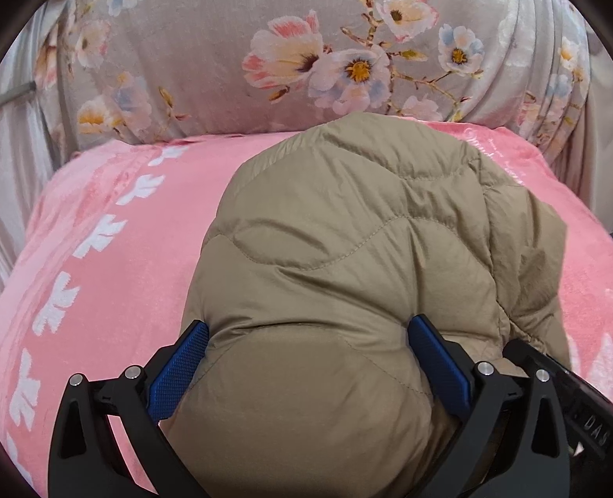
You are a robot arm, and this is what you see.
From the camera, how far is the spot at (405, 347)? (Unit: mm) That's 93 mm.
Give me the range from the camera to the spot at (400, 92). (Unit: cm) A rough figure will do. I'd estimate 50 cm.
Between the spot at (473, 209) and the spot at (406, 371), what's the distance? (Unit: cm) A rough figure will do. 9 cm
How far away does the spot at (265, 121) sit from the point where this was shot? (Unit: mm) Close to 535 mm.
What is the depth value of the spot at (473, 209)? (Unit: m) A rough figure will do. The depth is 0.11 m.
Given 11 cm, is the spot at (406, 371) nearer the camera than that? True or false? True.
